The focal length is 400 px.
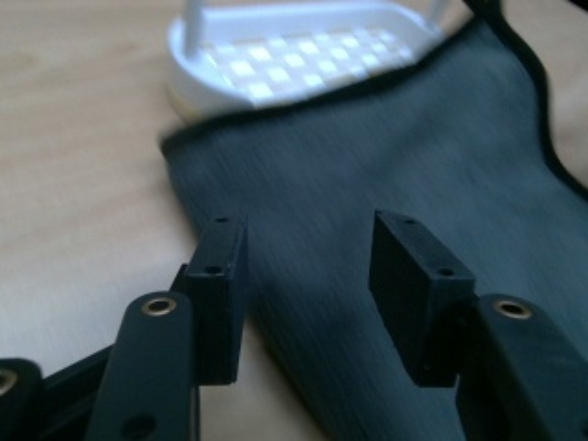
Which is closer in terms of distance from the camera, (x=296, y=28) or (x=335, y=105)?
(x=335, y=105)

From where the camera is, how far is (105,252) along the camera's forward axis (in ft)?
0.430

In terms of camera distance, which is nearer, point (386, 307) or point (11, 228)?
point (386, 307)

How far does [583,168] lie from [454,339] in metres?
0.221

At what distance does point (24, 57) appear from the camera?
0.581 ft

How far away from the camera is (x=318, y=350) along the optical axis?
0.106 meters

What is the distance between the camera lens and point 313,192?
0.160 m

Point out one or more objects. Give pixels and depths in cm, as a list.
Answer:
- bag (397, 155): 18.7 cm

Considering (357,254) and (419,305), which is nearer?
(419,305)

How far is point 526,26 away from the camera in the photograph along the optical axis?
36.2 centimetres

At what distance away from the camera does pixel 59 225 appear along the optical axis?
0.133 metres

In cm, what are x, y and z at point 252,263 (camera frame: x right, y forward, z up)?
(-1.3, 12.4, -1.3)

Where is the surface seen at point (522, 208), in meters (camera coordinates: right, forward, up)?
(0.109, 0.195, 0.006)

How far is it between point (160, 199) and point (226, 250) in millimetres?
79

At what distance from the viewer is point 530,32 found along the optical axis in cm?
35.5

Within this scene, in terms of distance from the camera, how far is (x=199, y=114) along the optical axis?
171 mm

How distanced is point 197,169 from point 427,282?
0.321 ft

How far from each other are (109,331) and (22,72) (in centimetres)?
13.2
